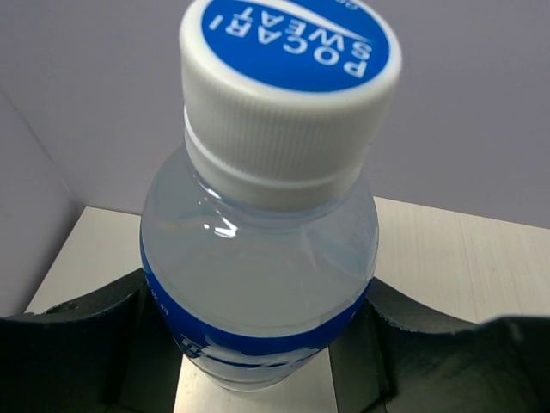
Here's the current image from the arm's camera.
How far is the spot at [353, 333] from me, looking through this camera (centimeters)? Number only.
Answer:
9.0
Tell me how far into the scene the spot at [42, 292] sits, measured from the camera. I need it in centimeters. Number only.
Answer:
56.7
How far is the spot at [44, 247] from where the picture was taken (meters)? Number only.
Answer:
0.595
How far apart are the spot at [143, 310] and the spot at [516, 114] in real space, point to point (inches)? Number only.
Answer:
17.2
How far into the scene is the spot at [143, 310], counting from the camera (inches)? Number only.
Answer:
3.4
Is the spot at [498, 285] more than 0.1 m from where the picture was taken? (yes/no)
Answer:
Yes.
